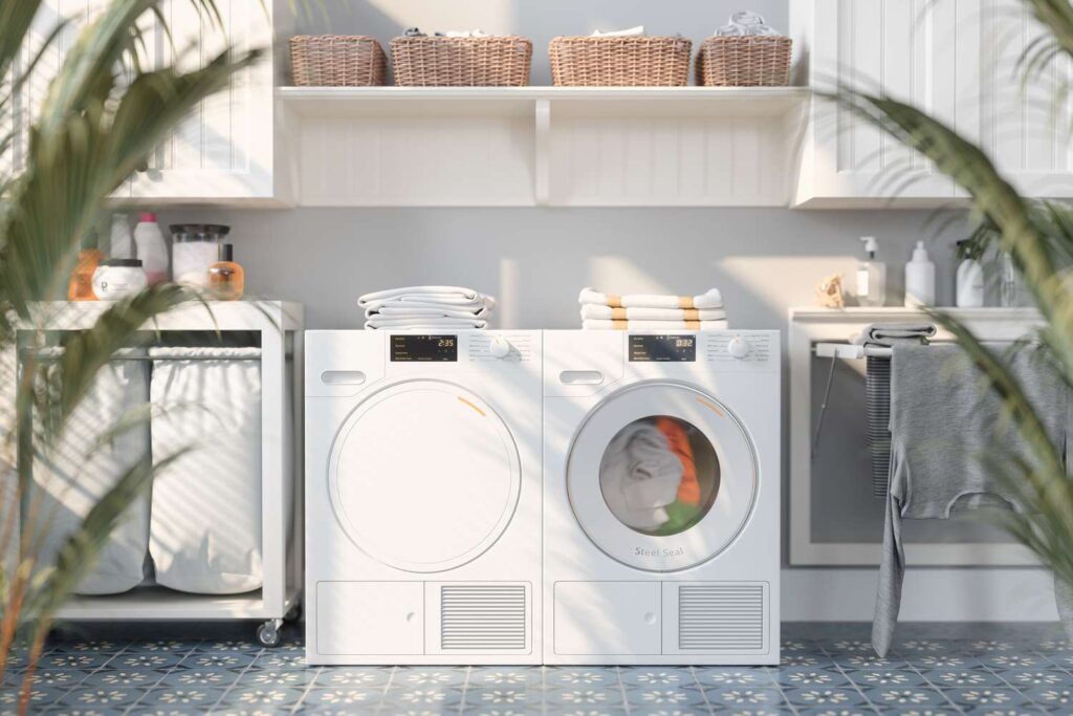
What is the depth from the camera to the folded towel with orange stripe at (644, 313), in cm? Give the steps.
Edges: (580, 312), (725, 316)
Physical size parallel to the image plane ~ 37.4 cm
Size in the image = sqrt((725 - 580)**2 + (316 - 312)**2) = 145 px
Focal length ~ 1010 px
Distance from the camera = focal length * physical size / size in the image = 1010 * 37.4 / 145 = 260.5 cm
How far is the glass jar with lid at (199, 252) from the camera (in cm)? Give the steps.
Edges: (199, 223), (199, 289)
Physical size parallel to the image plane ~ 18.5 cm
Size in the image = 289 - 223 = 66 px
Distance from the camera = focal length * physical size / size in the image = 1010 * 18.5 / 66 = 283.1 cm
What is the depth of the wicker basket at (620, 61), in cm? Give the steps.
Edges: (549, 63), (691, 60)
Physical size parallel to the image plane ~ 38.1 cm
Size in the image = sqrt((691 - 549)**2 + (63 - 60)**2) = 142 px
Distance from the camera = focal length * physical size / size in the image = 1010 * 38.1 / 142 = 271.0 cm
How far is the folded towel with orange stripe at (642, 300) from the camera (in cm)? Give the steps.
Edges: (579, 298), (722, 298)
Physical size parallel to the image plane ~ 37.1 cm
Size in the image = 722 - 579 = 143 px
Distance from the camera = focal length * physical size / size in the image = 1010 * 37.1 / 143 = 262.0 cm
